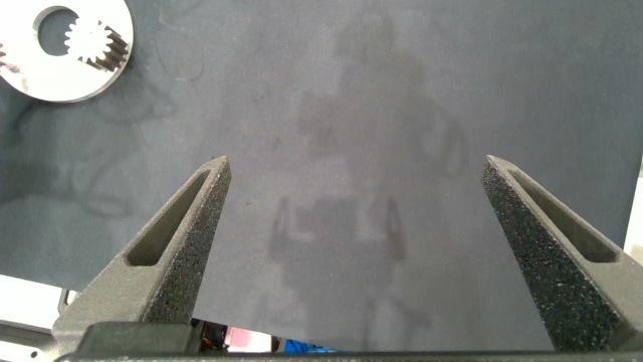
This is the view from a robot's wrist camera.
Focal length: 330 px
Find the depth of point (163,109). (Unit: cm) It's about 32.6 cm away.
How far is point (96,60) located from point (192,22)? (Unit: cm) ~9.6 cm
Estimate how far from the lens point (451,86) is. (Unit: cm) Its depth is about 32.9 cm.
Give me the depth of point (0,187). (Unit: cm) Roughly 32.2 cm.
